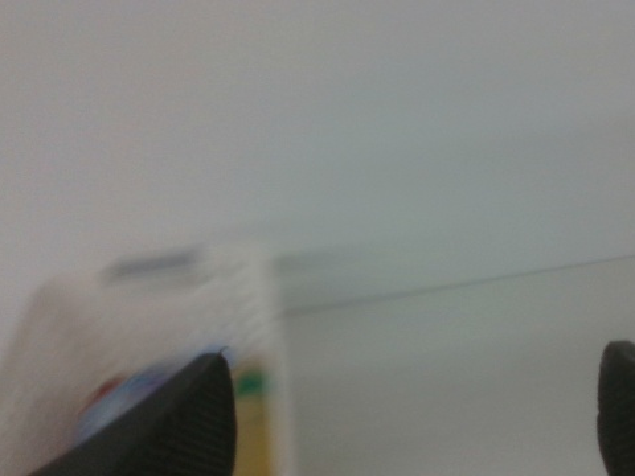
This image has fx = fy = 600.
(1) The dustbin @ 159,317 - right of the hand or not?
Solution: no
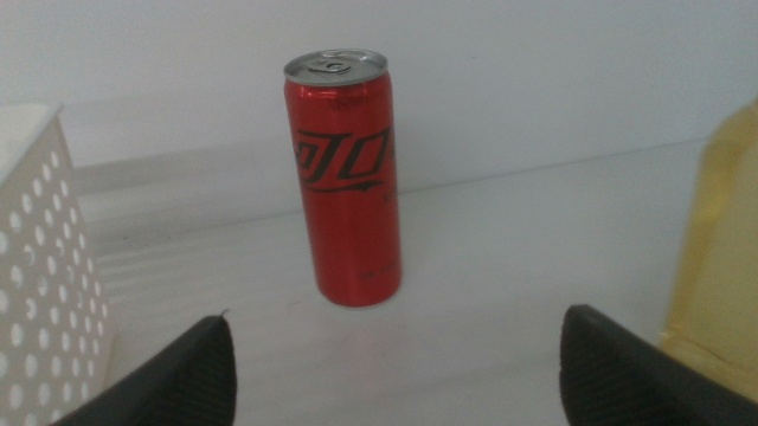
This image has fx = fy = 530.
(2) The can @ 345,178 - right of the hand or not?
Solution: no
